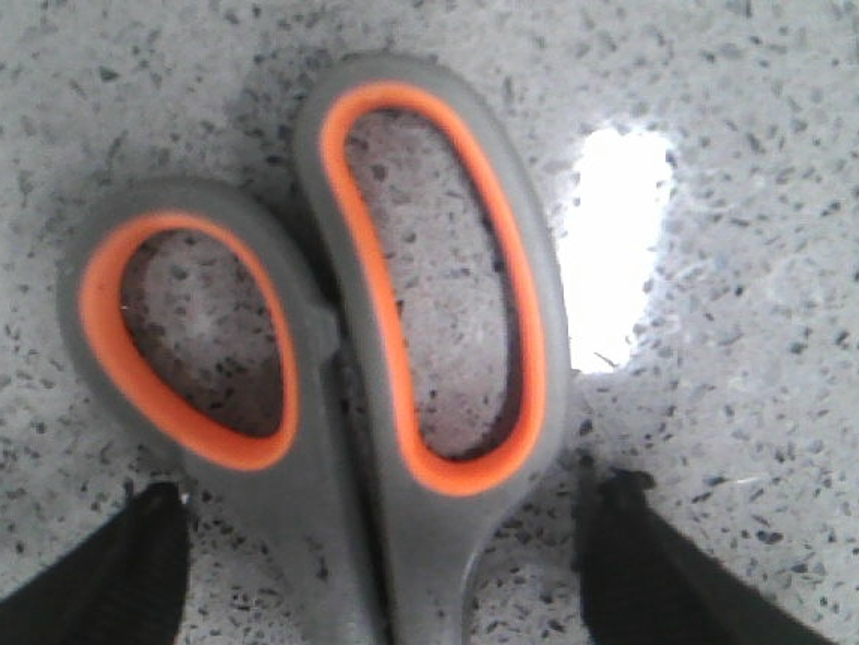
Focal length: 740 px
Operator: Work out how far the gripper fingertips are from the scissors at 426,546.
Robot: 0.6 cm
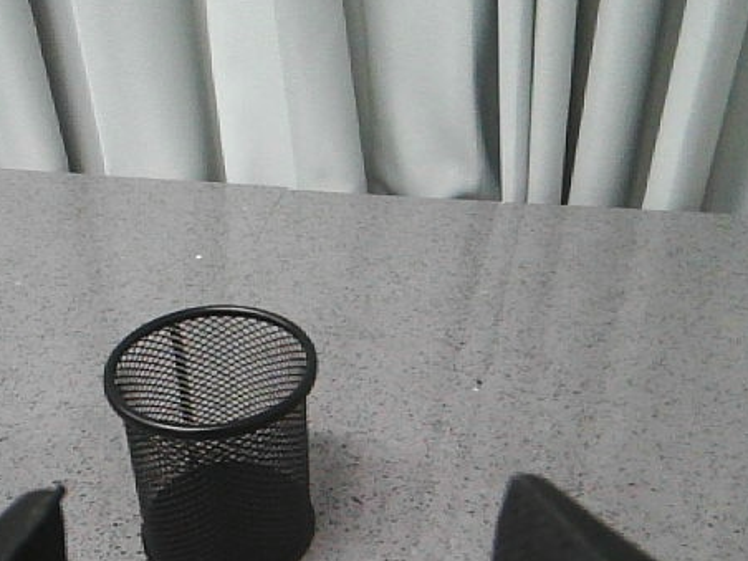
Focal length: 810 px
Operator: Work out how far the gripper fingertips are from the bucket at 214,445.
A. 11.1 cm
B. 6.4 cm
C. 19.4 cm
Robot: C
